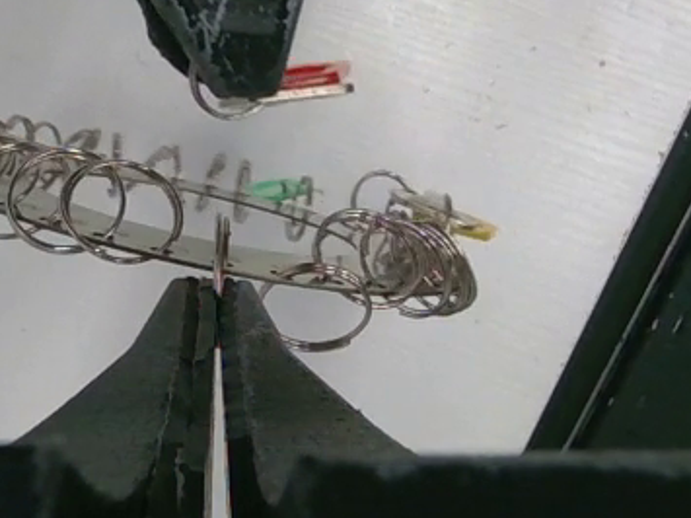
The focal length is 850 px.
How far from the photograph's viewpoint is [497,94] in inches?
14.74

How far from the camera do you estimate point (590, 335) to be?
40.1cm

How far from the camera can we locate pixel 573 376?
1.329 ft

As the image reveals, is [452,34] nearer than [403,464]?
No

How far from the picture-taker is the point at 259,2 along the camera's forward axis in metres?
0.134

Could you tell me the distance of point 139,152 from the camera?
37.9cm

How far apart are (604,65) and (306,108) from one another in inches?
5.03

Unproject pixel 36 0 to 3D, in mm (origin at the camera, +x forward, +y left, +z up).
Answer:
(363, 141, 117)

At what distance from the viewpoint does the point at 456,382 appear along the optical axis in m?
0.404

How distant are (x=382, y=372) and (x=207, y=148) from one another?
0.431 ft

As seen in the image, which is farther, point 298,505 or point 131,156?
point 131,156

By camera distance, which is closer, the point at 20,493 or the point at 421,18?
the point at 20,493

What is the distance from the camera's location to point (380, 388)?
405mm

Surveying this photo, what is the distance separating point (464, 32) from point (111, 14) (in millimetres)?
156

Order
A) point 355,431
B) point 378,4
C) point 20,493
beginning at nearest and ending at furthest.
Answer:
point 20,493 → point 355,431 → point 378,4

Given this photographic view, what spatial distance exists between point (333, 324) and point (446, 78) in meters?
0.122

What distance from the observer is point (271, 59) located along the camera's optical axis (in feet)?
0.458

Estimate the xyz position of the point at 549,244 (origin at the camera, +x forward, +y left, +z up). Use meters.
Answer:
(0.389, -0.088, 0.007)

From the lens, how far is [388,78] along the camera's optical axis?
14.66 inches

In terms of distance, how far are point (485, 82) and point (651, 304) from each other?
0.124m

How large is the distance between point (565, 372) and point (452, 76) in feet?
0.471

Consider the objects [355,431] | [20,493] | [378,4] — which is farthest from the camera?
[378,4]

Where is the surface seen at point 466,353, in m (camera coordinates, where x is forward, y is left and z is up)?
(0.401, -0.053, -0.042)
